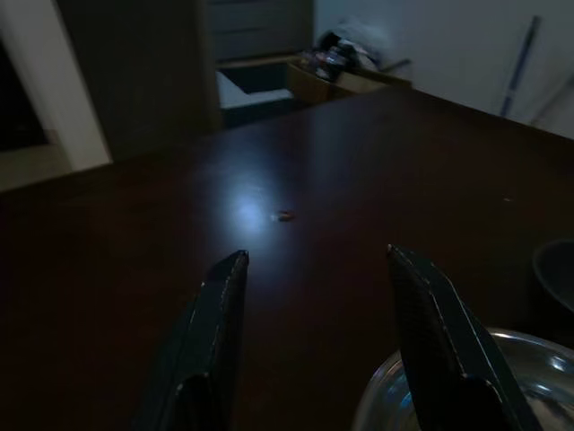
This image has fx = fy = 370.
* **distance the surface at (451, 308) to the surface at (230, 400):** 5 cm
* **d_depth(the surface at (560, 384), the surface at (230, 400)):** 15 cm
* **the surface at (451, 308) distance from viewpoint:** 8 cm
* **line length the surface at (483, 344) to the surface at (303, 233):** 30 cm
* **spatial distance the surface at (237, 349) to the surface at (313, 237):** 28 cm
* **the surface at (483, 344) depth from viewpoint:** 7 cm
